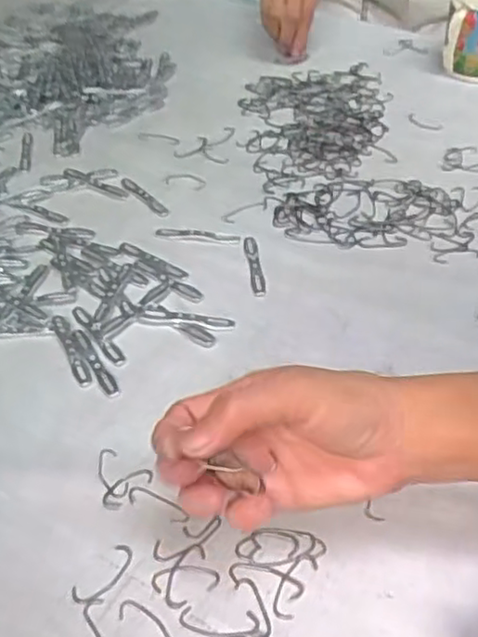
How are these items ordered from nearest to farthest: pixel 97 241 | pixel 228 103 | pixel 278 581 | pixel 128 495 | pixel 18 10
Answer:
pixel 278 581, pixel 128 495, pixel 97 241, pixel 228 103, pixel 18 10

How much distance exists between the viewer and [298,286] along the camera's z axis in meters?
0.520

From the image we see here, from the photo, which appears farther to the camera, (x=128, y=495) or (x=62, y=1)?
(x=62, y=1)

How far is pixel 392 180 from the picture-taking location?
617mm

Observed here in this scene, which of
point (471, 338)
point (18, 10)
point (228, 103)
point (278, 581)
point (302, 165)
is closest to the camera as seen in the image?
point (278, 581)

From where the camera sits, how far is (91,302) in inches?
20.20

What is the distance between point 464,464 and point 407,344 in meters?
0.181

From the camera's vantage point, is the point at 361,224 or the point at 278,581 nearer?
the point at 278,581

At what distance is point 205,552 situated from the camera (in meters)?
0.360

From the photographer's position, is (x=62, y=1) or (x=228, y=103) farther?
(x=62, y=1)

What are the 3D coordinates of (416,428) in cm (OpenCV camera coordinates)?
(7.7, 4.8, 29.1)

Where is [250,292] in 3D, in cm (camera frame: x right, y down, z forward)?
(0.8, -1.9, 51.3)

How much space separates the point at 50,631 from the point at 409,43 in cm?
76.0

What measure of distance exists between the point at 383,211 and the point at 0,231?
325 mm

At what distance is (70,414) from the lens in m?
0.436

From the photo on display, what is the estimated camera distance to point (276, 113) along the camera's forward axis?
0.716 meters

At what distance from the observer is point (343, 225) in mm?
574

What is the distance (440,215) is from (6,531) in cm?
41.8

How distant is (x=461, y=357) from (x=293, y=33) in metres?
0.472

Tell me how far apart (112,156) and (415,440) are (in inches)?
18.23

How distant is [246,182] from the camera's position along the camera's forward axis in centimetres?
62.6

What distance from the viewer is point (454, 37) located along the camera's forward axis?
739 mm

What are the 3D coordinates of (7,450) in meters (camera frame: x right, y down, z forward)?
(-0.143, 0.082, 0.414)
